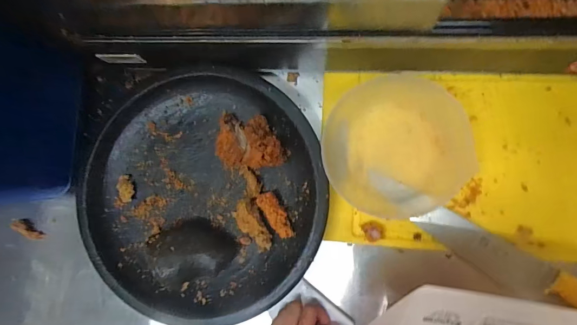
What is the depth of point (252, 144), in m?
0.459
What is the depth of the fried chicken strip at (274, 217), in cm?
47.3
